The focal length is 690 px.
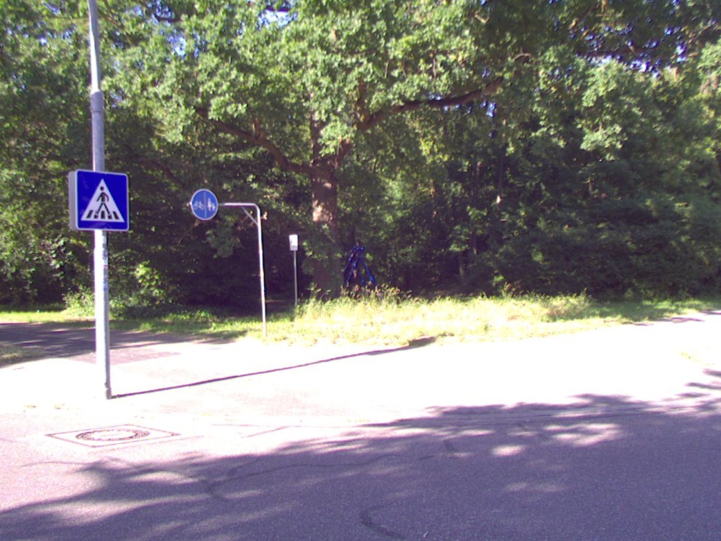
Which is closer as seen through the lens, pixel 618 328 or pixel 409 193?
pixel 618 328

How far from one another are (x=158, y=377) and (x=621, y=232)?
71.3ft

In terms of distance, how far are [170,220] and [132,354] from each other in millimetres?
9615

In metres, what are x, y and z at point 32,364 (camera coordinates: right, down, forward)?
(-5.89, 1.64, 12.00)

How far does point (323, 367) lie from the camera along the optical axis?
1157 cm

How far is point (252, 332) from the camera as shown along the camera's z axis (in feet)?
52.5

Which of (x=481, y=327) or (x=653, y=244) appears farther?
(x=653, y=244)

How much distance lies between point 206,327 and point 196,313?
3.12 meters

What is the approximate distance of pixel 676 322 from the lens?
19.1 metres

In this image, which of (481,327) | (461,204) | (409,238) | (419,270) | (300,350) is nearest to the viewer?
(300,350)

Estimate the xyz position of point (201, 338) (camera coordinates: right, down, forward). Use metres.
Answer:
(-3.66, 1.52, 15.56)

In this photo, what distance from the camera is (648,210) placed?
28.6 m

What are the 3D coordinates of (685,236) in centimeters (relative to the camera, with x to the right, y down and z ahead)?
(1237, -126, 2760)

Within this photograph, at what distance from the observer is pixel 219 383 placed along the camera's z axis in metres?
10.1

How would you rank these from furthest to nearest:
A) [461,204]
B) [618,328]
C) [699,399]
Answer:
[461,204] > [618,328] > [699,399]

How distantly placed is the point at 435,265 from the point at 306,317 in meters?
24.7

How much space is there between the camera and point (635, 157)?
33.4 m

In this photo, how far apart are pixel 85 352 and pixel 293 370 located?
16.3 feet

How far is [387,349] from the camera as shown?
43.9ft

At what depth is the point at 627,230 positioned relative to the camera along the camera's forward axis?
2790cm

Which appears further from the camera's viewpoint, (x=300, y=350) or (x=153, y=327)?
(x=153, y=327)

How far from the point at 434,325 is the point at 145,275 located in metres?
12.0

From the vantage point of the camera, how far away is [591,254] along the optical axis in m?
27.4
